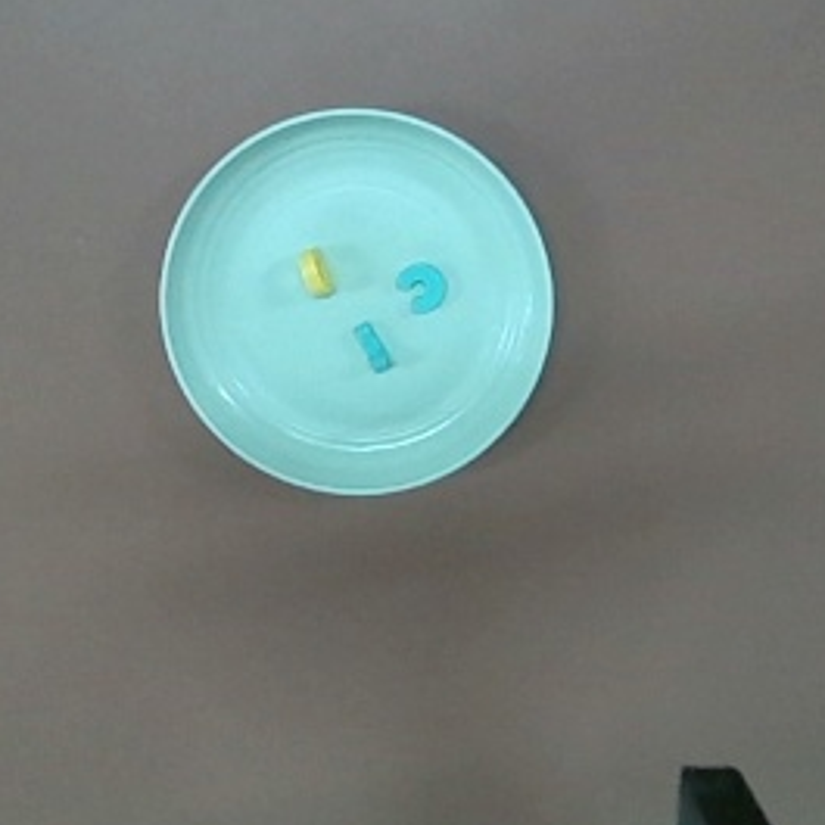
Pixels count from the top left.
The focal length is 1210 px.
Query: teleop here, will the plate fit between the pads at 430 millimetres open?
Result: Yes.
